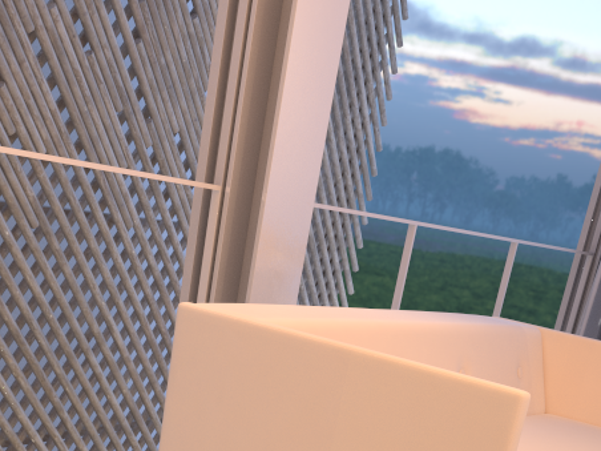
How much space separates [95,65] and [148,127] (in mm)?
372

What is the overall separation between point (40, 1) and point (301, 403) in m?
2.73

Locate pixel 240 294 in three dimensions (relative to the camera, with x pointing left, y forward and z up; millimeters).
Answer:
(110, 2176, -116)

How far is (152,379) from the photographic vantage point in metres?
4.66

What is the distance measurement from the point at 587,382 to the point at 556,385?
0.06 meters

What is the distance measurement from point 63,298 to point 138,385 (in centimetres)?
63

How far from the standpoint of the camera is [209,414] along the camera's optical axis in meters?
1.47

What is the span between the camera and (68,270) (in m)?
4.11

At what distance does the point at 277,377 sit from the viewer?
1418 mm

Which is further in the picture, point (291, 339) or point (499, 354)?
point (499, 354)

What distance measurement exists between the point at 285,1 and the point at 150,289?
8.32 ft

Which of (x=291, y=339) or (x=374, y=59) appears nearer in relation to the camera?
(x=291, y=339)

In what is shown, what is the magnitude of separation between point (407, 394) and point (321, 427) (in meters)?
0.12

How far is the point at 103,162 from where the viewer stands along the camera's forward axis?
167 inches

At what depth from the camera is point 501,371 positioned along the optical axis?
2060 millimetres

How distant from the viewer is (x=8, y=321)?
3.86m

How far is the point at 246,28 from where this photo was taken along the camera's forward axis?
212 centimetres

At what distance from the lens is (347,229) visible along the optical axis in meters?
6.04

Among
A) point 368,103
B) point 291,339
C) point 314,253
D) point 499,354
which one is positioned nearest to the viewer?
point 291,339

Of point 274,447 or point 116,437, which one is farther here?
point 116,437

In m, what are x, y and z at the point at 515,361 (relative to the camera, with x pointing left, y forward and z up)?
(-0.39, 2.11, -0.23)

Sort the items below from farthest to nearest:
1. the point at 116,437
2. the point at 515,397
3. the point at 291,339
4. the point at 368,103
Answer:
the point at 368,103, the point at 116,437, the point at 291,339, the point at 515,397

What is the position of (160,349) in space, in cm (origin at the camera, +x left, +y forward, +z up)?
(58, 479, -46)
